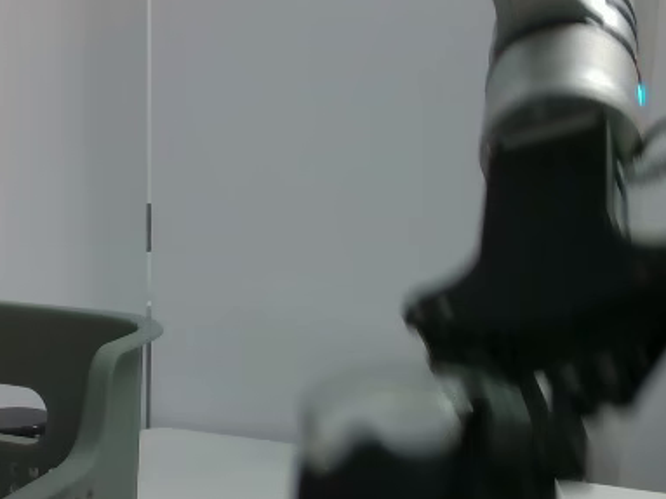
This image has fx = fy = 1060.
**Please report the distance between the lens and the point at [296, 439]. Measure in cm. Return JSON.**
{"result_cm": 95.3}

**Depth reading at the point at [439, 134]? Measure in cm. Return JSON.**
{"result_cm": 89.1}

**What is the true 3D distance from the point at [296, 439] to the point at [280, 181]? Measure in cm. Return JSON.**
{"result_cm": 23.4}

**Tell me the distance from the viewpoint to the point at [336, 39]. Measure in cm. Return JSON.**
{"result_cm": 90.0}

**What's the camera's distance to the point at [162, 317]? Measure in cm. Return JSON.**
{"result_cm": 96.9}

**Range to the point at [386, 199]? Measure in cm. Return JSON.**
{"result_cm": 90.7}

**How far away from the viewer does the point at [280, 181] sit? Measure in cm. Return JSON.**
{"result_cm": 92.7}

